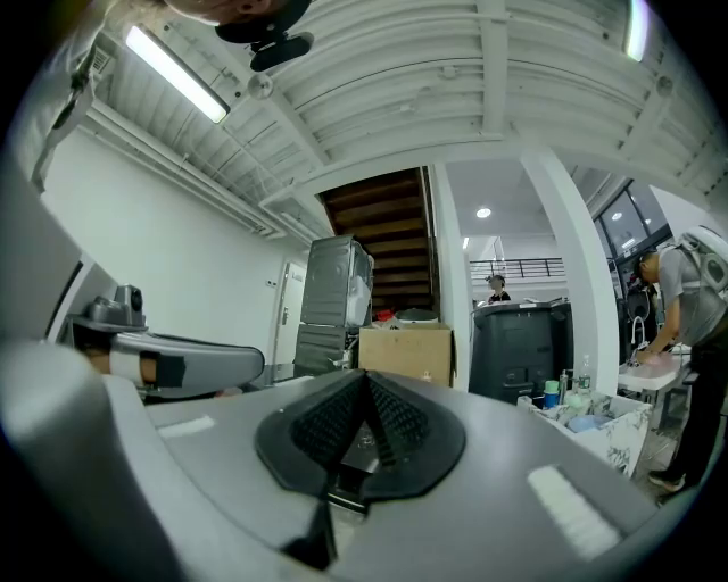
pixel (311,294)/pixel (407,248) farther from lens = Pixel (407,248).
pixel (453,319) vs pixel (275,180) closest = Pixel (453,319).
lens-to-pixel (356,225) distance = 2.27 m.
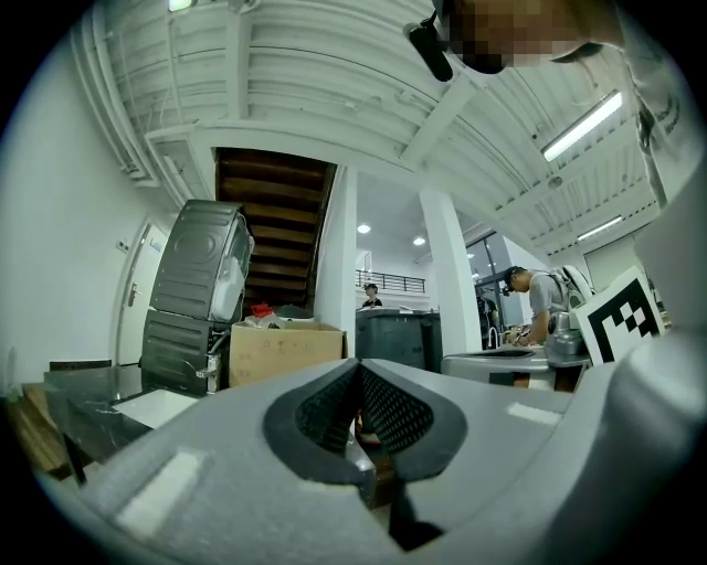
pixel (407,241)/pixel (330,272) farther from lens = Pixel (407,241).
pixel (411,272) vs pixel (288,212) closest = Pixel (288,212).
lens-to-pixel (370,262) distance = 7.02 m.
